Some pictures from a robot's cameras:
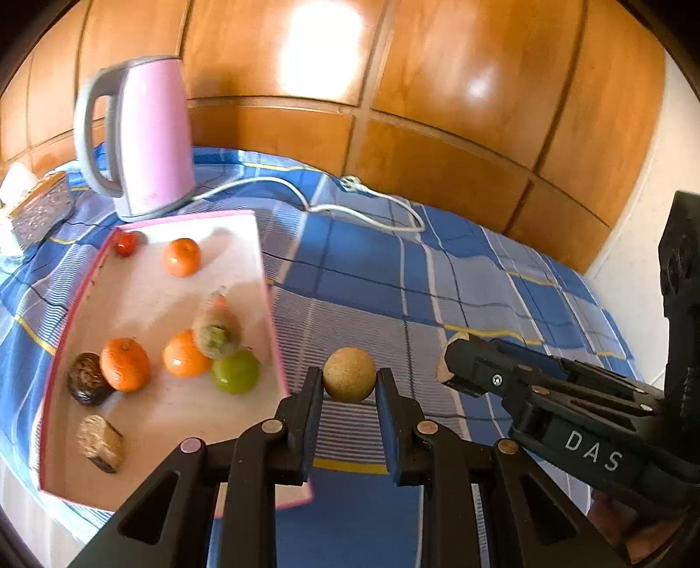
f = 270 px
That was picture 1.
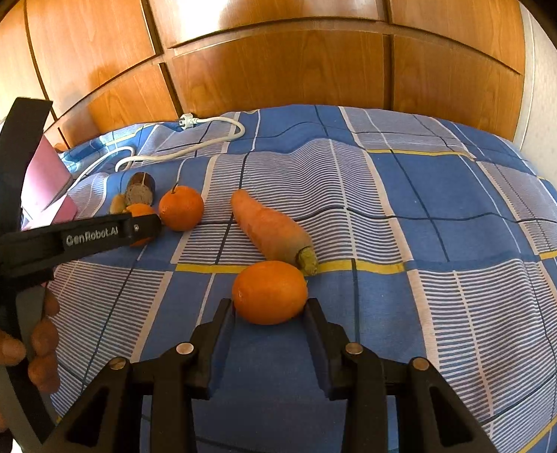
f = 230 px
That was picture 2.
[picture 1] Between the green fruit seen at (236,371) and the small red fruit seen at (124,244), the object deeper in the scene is the small red fruit.
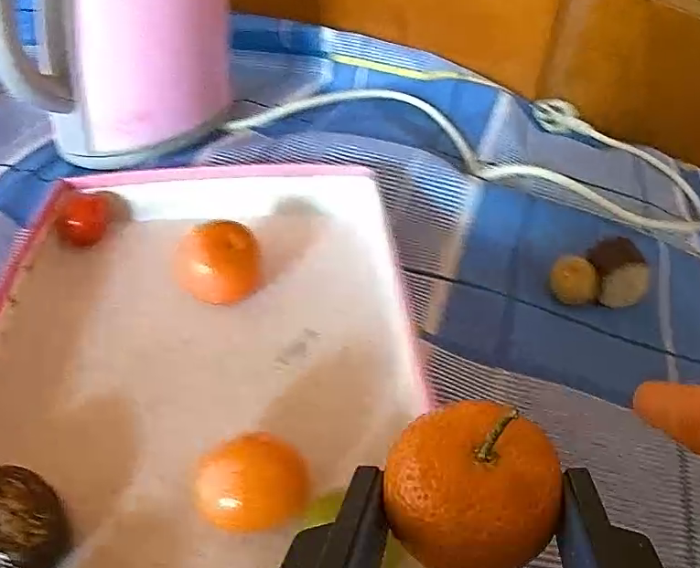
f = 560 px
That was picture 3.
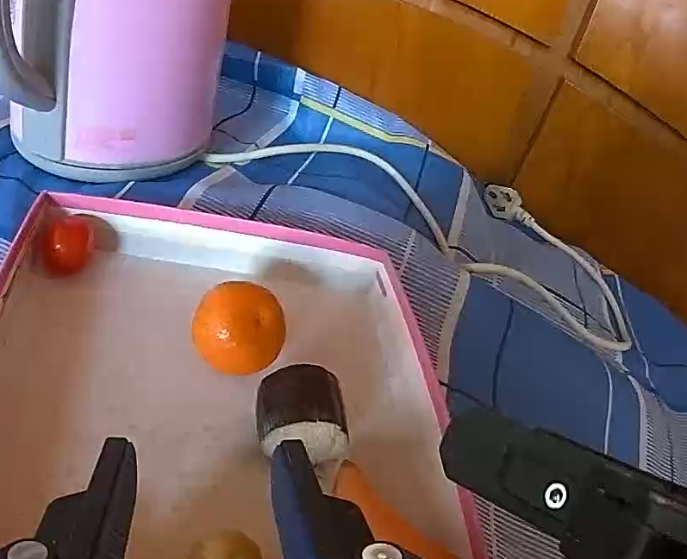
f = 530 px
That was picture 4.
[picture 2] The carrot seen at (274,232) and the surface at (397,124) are 27.9 cm apart.
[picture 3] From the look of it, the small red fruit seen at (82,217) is 28.7 cm from the camera.
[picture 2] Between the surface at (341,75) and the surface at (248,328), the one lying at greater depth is the surface at (341,75).
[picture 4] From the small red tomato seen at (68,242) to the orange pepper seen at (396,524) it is 18.6 cm.
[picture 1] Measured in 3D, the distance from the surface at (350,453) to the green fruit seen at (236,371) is 9.1 cm.
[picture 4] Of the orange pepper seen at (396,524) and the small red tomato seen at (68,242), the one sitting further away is the small red tomato.
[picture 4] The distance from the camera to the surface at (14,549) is 6.5 cm.
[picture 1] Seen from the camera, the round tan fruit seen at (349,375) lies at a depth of 11.1 cm.
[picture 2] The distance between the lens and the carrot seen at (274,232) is 13.8 cm.
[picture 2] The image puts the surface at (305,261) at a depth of 12.5 cm.
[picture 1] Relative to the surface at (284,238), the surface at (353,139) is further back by 11.1 cm.
